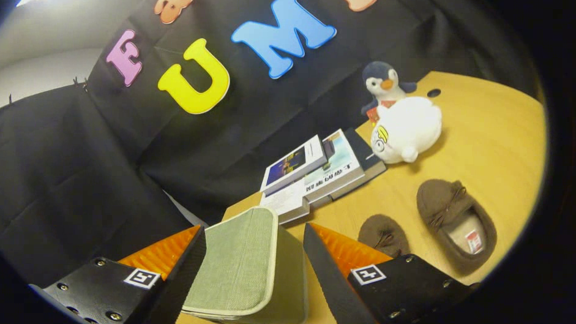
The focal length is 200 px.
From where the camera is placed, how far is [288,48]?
60.0 centimetres

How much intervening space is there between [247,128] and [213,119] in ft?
0.473

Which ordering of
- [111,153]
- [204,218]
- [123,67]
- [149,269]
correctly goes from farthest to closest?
[204,218], [111,153], [123,67], [149,269]

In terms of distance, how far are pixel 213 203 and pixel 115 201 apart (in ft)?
1.614

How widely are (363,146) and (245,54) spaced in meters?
0.541

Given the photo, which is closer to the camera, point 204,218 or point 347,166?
point 347,166

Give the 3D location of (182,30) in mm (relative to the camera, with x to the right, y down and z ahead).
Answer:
(-393, -592, 523)

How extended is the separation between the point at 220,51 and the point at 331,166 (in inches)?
23.74

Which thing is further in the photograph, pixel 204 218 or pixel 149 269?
pixel 204 218

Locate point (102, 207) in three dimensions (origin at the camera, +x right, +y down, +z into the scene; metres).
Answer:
(-0.753, 0.256, 0.524)

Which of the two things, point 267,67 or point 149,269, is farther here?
point 267,67

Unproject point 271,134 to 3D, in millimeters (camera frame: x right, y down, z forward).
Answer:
(-65, -125, 778)

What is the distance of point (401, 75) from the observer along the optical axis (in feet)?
2.069

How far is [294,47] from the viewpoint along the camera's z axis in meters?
0.598

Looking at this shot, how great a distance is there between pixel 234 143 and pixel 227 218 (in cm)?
39.3

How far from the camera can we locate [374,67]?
1.424 ft

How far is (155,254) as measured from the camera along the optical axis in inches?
3.36

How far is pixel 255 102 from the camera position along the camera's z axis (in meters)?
0.708

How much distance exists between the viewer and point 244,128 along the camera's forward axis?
759 millimetres

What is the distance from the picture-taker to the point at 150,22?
0.469 metres

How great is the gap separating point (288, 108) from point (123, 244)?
0.957 meters

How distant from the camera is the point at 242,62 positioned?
2.033ft

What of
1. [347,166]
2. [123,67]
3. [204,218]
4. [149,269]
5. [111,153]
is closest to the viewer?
[149,269]
